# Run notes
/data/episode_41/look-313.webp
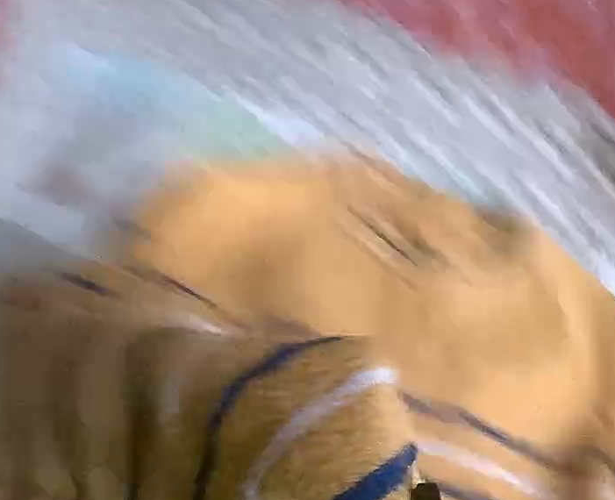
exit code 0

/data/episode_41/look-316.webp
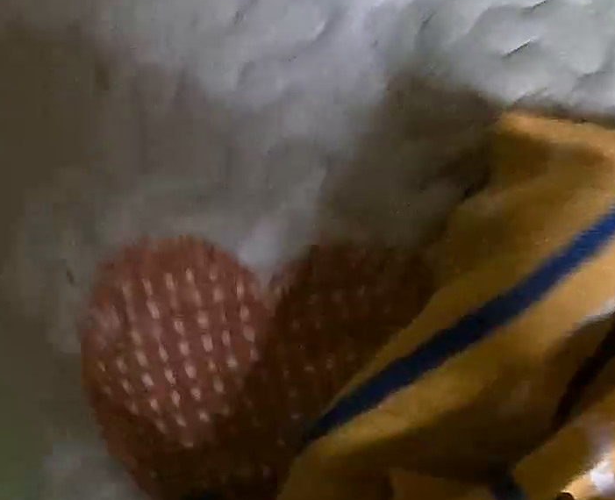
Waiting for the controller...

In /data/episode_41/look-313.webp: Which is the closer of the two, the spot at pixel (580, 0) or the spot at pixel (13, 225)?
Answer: The spot at pixel (580, 0).
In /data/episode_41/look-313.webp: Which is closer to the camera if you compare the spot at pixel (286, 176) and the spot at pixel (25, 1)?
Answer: The spot at pixel (286, 176).
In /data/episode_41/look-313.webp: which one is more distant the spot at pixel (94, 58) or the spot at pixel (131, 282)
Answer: The spot at pixel (94, 58).
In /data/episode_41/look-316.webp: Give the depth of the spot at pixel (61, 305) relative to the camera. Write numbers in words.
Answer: Thirteen centimetres.
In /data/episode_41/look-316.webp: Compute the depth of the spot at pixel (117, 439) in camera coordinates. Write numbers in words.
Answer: Twelve centimetres.
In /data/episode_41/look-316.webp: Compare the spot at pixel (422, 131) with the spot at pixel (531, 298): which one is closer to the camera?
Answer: The spot at pixel (531, 298).
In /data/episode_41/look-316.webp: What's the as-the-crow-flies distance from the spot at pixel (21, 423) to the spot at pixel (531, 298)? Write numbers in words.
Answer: Twelve centimetres.
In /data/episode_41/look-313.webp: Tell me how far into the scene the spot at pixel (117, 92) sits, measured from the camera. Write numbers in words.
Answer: Forty-two centimetres.
